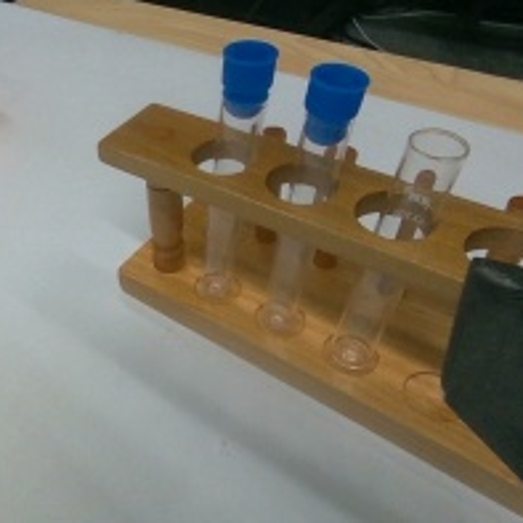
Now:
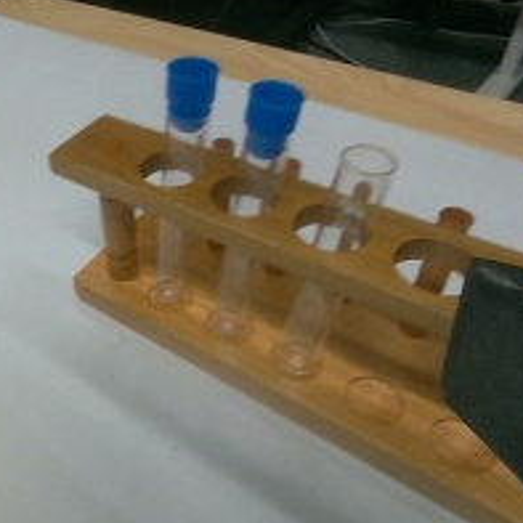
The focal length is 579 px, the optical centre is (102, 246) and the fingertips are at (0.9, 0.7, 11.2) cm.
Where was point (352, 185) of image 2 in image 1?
[415, 173]
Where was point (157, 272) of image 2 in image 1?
[205, 263]
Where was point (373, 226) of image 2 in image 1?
[439, 215]
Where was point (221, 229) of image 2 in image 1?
[278, 217]
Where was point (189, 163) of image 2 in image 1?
[242, 151]
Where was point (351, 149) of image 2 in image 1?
[419, 134]
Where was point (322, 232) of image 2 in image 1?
[383, 221]
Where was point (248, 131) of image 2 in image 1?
[308, 116]
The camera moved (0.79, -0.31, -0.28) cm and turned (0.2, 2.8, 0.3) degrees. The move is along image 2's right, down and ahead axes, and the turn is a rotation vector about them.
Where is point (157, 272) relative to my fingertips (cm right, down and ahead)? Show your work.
In image 1: (205, 263)
Lens distortion: small
With the camera's turn undone = (205, 263) rotated by (-0.2, -2.8, -0.3) degrees = (176, 264)
Disparity in x = 176 - 157 = 19 px
Pixels from centre = 176 - 102 = 74 px
Depth = (focal length * move right - pixels from centre * move ahead) / disparity = (579 * 0.79 - 74 * (-0.28)) / 19 = (457.41 - (-20.72)) / 19 = 478.13 / 19 = 25.2 cm
Right of the camera = (x - centre x) * depth / focal length = (157 - 102) * 25.2 / 579 = 2.4 cm
Down from the camera = (y - centre y) * depth / focal length = (272 - 246) * 25.2 / 579 = 1.1 cm
From the fingertips = (right, down, depth) - fingertips = (2.4, 1.1, 25.2) - (0.9, 0.7, 11.2) = (1.5, 0.4, 14.0) cm
Would the fingertips close on that exact spot? no
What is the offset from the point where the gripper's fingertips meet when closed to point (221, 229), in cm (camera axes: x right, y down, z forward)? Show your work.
In image 1: (278, 217)
Lens distortion: small
With the camera's turn undone = (278, 217) rotated by (-0.2, -2.8, -0.3) degrees = (247, 219)
Disparity in x = 247 - 221 = 26 px
Pixels from centre = 247 - 102 = 145 px
Depth = (focal length * move right - pixels from centre * move ahead) / disparity = (579 * 0.79 - 145 * (-0.28)) / 26 = (457.41 - (-40.6)) / 26 = 498.01 / 26 = 19.2 cm
Right of the camera = (x - centre x) * depth / focal length = (221 - 102) * 19.2 / 579 = 3.9 cm
Down from the camera = (y - centre y) * depth / focal length = (229 - 246) * 19.2 / 579 = -0.6 cm
From the fingertips = (right, down, depth) - fingertips = (3.9, -0.6, 19.2) - (0.9, 0.7, 11.2) = (3.0, -1.3, 8.0) cm
Would the fingertips close on that exact spot? no
